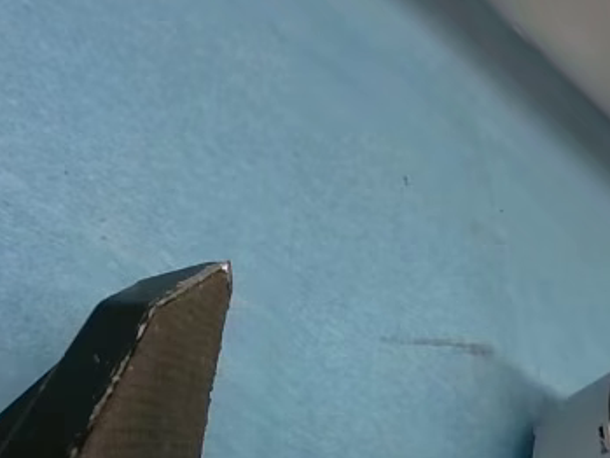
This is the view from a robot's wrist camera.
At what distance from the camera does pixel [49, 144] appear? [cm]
Around 14.8 centimeters

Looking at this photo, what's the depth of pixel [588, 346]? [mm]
Around 249 millimeters

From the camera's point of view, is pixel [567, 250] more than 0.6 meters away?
No

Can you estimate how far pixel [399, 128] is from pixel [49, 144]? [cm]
Around 14.0 centimeters

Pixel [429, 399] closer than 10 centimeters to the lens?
No

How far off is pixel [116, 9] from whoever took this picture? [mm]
Around 188 millimeters

